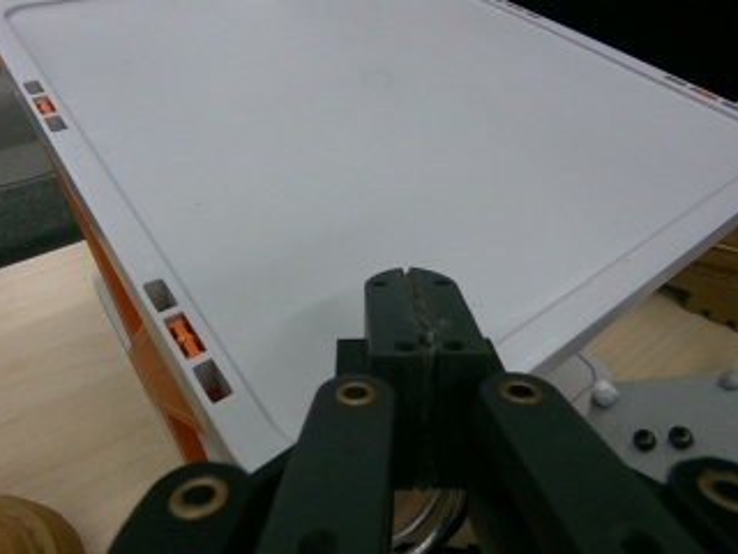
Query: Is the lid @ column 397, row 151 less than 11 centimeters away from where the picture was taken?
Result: no
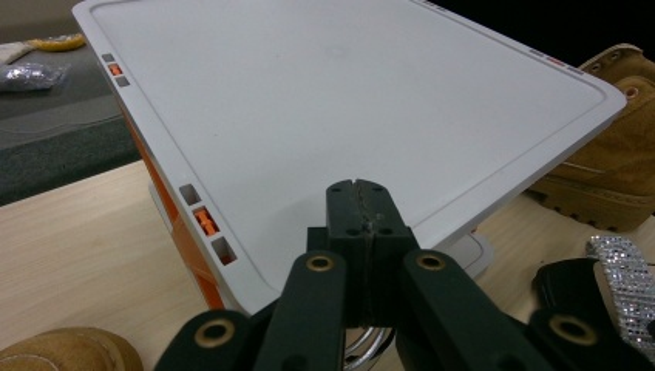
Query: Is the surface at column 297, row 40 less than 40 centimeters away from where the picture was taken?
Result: yes
